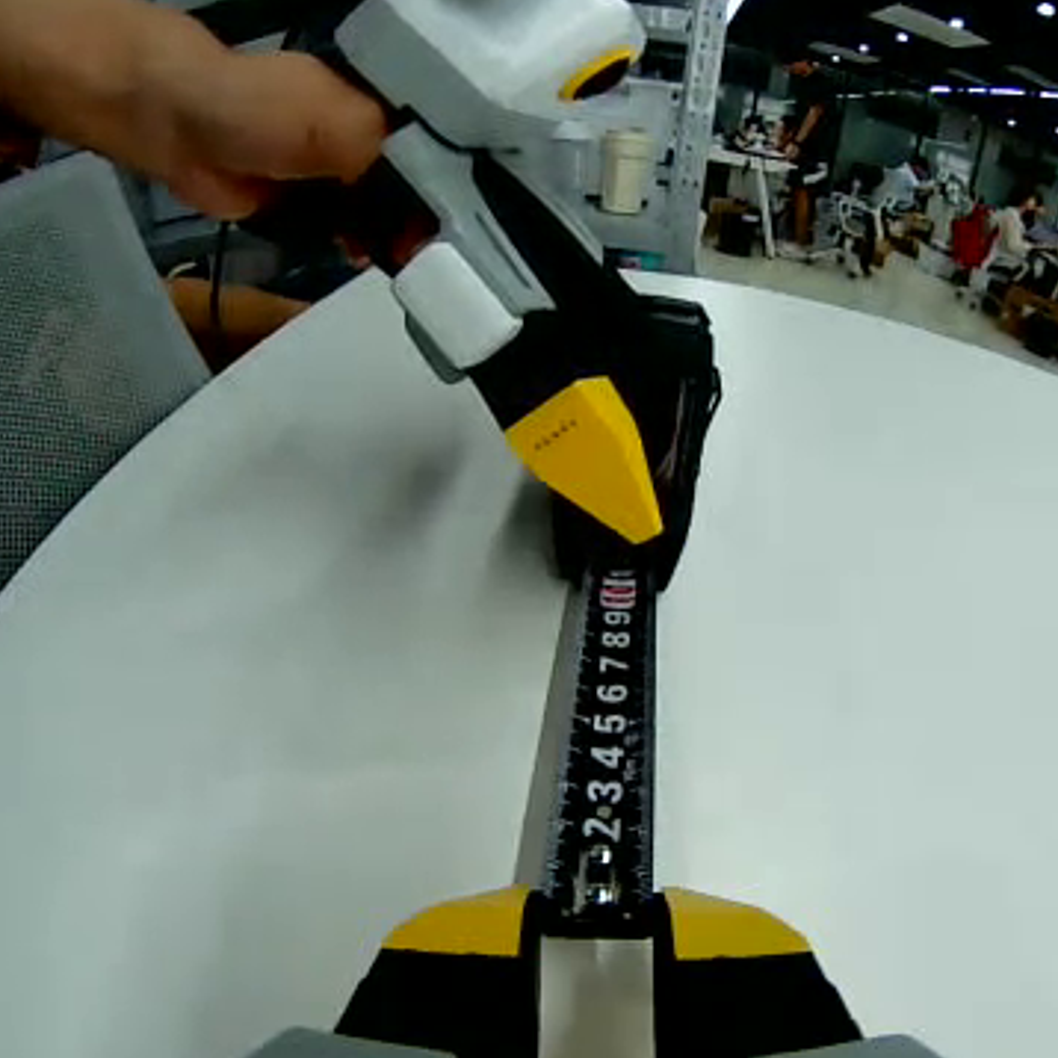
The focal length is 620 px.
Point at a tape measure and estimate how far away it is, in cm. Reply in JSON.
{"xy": [598, 864], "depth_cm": 12.1}
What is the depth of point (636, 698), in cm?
16.0
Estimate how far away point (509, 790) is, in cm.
15.7
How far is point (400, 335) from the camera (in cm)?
37.6
